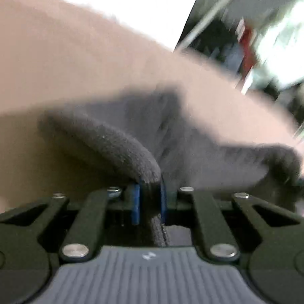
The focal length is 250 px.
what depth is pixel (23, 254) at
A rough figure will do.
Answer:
Depth: 6cm.
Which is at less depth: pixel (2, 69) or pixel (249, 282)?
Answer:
Pixel (249, 282), by the look of it.
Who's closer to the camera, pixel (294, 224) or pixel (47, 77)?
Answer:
pixel (294, 224)
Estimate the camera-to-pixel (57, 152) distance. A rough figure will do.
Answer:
Its depth is about 21cm.
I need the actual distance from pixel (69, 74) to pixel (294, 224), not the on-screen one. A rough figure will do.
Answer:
Best guess: 26cm.
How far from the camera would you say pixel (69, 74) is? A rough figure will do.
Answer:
It's 26cm away.
